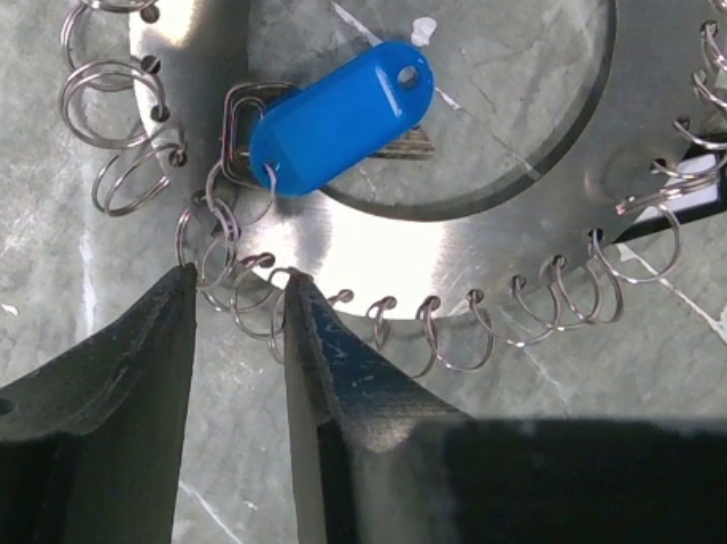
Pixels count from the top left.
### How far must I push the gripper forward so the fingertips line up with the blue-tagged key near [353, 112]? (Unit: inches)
1.4

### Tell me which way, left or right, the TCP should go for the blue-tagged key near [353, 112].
right

